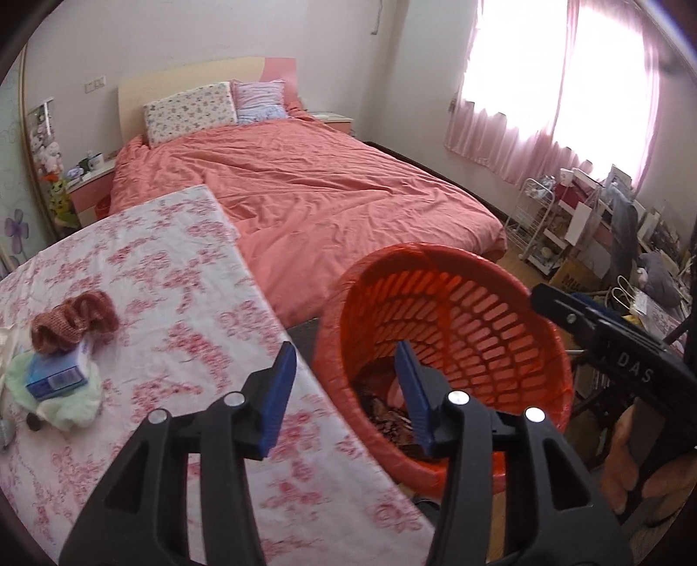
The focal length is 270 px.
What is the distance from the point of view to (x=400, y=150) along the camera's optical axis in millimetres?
2645

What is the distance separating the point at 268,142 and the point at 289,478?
5.232 ft

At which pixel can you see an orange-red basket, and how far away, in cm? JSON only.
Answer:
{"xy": [458, 270], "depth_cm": 32.7}

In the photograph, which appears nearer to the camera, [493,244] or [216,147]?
[493,244]

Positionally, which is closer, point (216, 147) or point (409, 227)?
point (409, 227)

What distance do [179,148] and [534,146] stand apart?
2.483 meters

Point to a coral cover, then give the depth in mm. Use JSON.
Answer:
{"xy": [314, 192], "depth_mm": 914}

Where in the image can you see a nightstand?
(87, 183)

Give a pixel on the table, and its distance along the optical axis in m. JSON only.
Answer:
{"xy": [183, 279], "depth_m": 0.221}

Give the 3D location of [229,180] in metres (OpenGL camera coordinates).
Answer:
(-0.471, 0.417, -0.947)

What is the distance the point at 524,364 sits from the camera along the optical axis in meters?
0.277

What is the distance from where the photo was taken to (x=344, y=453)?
14.1 cm

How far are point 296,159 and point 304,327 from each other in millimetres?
934

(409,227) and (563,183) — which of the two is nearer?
(409,227)

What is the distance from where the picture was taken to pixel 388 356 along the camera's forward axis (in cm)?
44.7

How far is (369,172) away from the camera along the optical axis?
1.128m

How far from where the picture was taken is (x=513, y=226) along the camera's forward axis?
6.266 feet

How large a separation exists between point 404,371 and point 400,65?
123.86 inches

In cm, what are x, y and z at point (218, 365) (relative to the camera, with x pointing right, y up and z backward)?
(-9.1, -5.8, -17.0)

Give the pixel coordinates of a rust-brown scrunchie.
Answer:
(74,320)

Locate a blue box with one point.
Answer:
(59, 370)

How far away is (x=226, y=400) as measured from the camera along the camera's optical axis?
0.234ft

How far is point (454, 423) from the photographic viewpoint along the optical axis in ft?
0.223
